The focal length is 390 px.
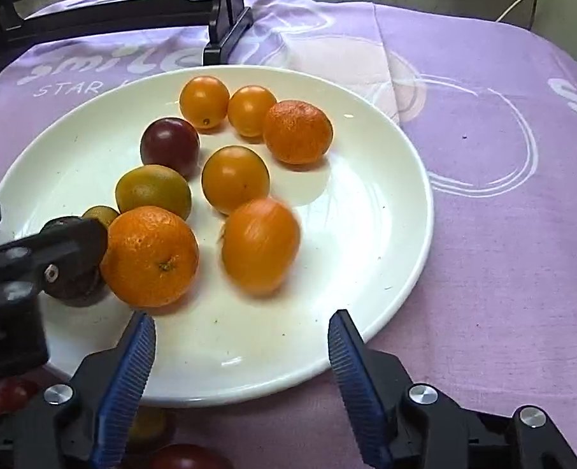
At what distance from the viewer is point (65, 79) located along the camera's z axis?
13.45 inches

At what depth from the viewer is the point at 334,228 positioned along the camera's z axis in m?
0.21

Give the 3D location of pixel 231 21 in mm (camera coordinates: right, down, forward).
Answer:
(-56, -227, 374)

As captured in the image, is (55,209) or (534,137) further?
(534,137)

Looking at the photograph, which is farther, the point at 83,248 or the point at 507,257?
the point at 507,257

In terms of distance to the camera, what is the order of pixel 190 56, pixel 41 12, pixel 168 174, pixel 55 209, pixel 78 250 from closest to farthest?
pixel 78 250, pixel 168 174, pixel 55 209, pixel 190 56, pixel 41 12

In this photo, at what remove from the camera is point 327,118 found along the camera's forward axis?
23.7cm

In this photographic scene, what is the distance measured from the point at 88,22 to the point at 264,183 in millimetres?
373

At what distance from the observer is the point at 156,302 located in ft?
0.54

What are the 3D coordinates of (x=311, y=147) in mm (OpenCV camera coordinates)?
(14, -52, 234)

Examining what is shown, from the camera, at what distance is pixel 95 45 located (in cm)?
40.9

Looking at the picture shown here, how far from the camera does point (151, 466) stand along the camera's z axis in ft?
0.39

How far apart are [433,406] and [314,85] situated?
0.24 m

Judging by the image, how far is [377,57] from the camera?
0.34m

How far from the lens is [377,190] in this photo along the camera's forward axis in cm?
22.8

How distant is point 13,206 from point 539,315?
311mm

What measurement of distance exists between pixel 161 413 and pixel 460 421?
11.8 cm

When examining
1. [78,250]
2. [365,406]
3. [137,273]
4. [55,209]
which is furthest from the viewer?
[55,209]

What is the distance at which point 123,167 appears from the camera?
25.1 centimetres

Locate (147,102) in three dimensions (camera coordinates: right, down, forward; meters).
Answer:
(-0.107, -0.102, 0.277)

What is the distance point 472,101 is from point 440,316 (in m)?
0.21

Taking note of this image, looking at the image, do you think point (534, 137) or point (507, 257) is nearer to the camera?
point (507, 257)

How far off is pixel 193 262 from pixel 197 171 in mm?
95
